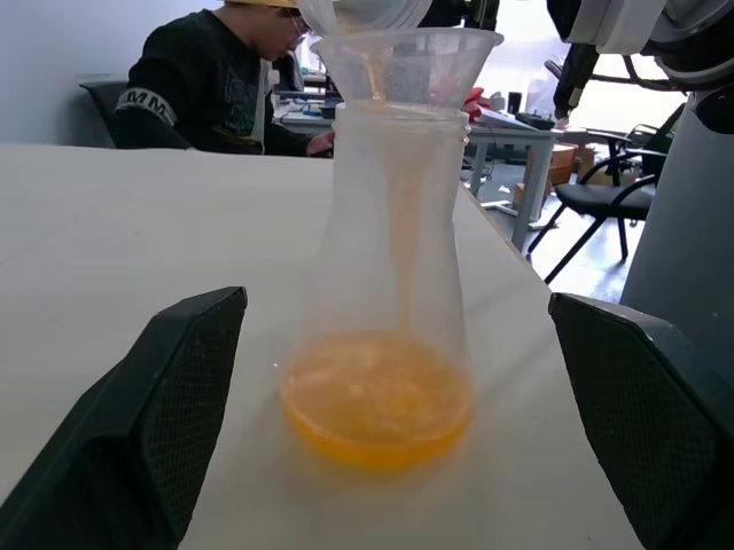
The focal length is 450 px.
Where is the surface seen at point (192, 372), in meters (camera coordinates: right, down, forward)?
(-0.026, 0.015, 0.071)

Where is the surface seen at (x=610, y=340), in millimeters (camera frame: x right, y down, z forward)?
(43, 11, 78)

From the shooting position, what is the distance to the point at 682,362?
0.211 feet

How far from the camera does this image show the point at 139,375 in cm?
6.3

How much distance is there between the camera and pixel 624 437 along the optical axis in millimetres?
72

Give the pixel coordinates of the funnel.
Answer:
(408,61)

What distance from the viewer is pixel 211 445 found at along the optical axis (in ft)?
0.262

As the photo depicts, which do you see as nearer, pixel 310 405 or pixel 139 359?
pixel 139 359

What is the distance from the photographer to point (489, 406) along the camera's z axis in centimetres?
20.4

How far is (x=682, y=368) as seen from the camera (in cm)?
6.3

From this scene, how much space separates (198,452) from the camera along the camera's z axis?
7.4 cm

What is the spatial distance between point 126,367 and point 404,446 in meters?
0.133

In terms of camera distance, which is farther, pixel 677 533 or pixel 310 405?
pixel 310 405

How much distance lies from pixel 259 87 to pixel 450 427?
104.7 centimetres

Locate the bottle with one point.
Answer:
(390,276)

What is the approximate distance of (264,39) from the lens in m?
0.999

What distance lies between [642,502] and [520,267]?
33.6cm

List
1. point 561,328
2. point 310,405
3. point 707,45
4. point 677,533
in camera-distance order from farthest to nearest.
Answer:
point 707,45 > point 310,405 > point 561,328 > point 677,533

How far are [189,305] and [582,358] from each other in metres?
0.075
